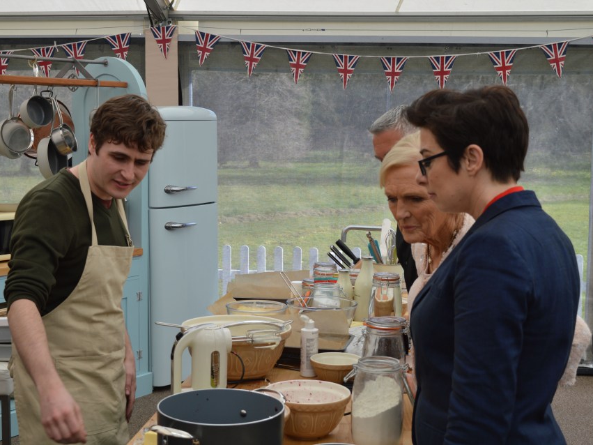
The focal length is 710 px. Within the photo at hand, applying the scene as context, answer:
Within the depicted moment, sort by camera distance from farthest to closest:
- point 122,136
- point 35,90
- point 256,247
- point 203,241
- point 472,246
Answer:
point 256,247 → point 203,241 → point 35,90 → point 122,136 → point 472,246

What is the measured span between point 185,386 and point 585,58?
4446 mm

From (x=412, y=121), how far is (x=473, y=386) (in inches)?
19.2

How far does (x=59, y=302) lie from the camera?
6.32 feet

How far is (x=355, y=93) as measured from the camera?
217 inches

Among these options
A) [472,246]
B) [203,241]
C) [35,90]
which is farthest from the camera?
[203,241]

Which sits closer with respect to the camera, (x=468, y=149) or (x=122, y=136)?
(x=468, y=149)

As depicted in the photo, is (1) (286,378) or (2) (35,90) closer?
(1) (286,378)

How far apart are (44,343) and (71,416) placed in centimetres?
20

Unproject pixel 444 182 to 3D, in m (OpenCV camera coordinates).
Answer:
(0.26, -0.07, 1.24)

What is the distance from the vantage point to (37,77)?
12.6 feet

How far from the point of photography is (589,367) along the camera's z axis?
5.31 m

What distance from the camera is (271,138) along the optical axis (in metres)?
5.63

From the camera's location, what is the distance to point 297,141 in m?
5.61

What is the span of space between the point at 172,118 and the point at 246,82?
1.09 meters

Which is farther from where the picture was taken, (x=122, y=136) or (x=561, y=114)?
(x=561, y=114)

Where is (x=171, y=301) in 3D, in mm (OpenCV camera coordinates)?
(-821, 520, 4706)

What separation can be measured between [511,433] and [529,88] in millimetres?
4637

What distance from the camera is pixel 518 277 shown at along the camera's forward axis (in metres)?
1.09

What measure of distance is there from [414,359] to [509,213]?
351mm

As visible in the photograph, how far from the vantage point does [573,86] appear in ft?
17.4

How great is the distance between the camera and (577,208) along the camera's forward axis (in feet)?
17.8

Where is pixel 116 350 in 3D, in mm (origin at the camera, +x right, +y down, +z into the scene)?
(-528, 376, 2101)
